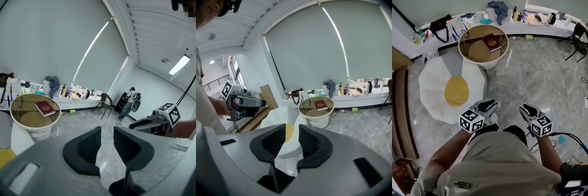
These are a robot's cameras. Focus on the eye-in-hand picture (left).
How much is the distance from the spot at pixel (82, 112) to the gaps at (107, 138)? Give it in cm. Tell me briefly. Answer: Just about 96 cm.
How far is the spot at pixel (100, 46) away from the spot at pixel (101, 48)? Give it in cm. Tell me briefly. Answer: Roughly 6 cm.
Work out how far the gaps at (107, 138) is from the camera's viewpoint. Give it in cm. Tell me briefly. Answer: Maybe 135 cm.
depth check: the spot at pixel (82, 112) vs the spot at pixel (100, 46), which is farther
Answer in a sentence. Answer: The more distant is the spot at pixel (82, 112).
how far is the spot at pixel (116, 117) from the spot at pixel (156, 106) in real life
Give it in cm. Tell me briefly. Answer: Around 211 cm.
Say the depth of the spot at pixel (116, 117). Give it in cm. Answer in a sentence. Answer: The camera is 257 cm from the spot at pixel (116, 117).
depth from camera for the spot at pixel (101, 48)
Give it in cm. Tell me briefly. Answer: Close to 138 cm.
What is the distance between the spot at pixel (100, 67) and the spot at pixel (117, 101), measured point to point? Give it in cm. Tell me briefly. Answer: Around 222 cm, point to point.
